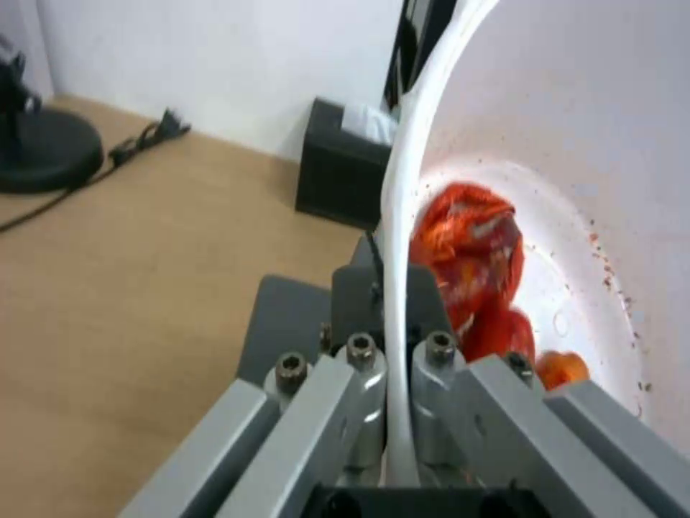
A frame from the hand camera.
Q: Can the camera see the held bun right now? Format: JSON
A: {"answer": false}
Q: Calculate the distance from the spot at pixel (29,324) to the spot at pixel (116,132). I need it in millimetres. Roughly is fine. Format: JSON
A: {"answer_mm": 327}
